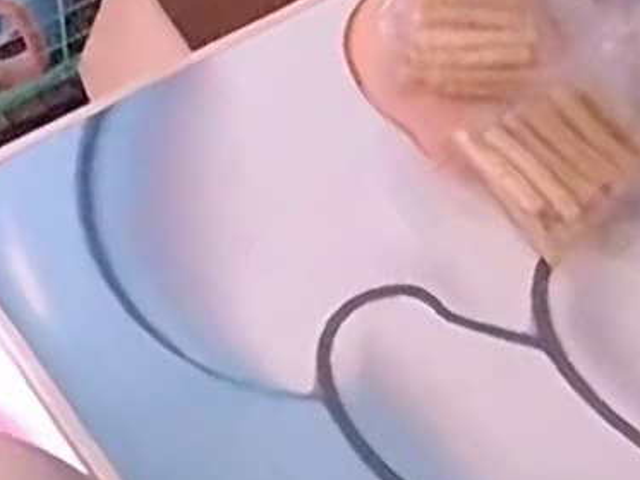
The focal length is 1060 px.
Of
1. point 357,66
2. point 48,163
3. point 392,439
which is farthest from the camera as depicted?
point 357,66

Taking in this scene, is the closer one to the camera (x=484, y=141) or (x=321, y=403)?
(x=321, y=403)

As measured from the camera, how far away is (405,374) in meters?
0.358

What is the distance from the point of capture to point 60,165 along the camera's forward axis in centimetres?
38.1

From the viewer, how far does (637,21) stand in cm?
41.7

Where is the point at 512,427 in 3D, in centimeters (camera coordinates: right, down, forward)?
(6.3, 6.2, 35.1)

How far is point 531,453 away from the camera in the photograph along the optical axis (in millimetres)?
346

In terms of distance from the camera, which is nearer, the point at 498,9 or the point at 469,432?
the point at 469,432

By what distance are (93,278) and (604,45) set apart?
21.2cm

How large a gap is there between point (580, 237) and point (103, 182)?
173mm

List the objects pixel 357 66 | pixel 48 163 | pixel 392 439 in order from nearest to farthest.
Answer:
pixel 392 439 → pixel 48 163 → pixel 357 66

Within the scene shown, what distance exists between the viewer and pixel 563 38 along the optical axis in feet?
1.350

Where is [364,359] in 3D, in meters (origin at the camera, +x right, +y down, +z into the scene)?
(0.015, 0.040, 0.359)

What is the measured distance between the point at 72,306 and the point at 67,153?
64mm

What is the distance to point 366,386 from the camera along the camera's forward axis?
1.161 ft

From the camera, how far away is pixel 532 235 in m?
0.385

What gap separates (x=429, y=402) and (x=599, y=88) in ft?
0.460

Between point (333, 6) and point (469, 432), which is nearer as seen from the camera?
point (469, 432)

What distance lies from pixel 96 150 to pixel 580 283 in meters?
0.181

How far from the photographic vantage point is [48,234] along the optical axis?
1.190ft

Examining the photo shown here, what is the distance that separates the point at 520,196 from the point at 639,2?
97mm

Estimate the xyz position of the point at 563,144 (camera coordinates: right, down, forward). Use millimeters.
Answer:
(90, -35, 395)

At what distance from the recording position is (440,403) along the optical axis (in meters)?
0.353
